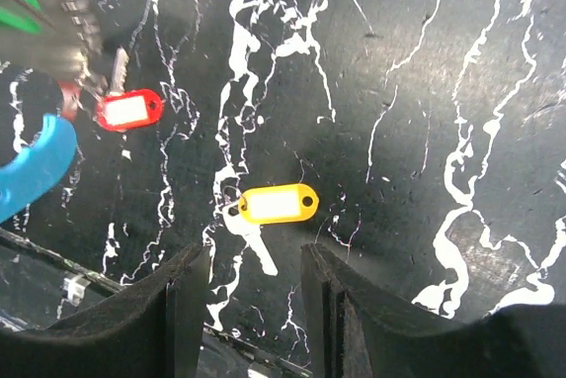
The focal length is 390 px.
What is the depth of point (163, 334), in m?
0.09
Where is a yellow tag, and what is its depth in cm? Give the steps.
Pixel: (283, 204)
Edges: (238, 209), (319, 200)
Size in pixels = √((319 - 238)² + (209 - 200)²) = 81 px
Physical size ≈ 5.0 cm
Depth = focal length · physical size / size in pixels = 390 · 5.0 / 81 = 24.1 cm
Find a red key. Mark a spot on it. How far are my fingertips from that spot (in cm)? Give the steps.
Where the fingertips would meet: at (242, 242), depth ≈ 14.9 cm
Red key: at (138, 108), depth ≈ 23.9 cm
Ahead = object depth - fingertip depth = 23.9 - 14.9 = 9.0 cm
Right of the fingertips ≈ -6.9 cm
Down from the fingertips ≈ -7.2 cm
Total distance = √(ahead² + right² + down²) = √(9.0² + (-6.9)² + (-7.2)²) = 13.4 cm
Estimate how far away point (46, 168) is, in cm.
20.7
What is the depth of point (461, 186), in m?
0.20
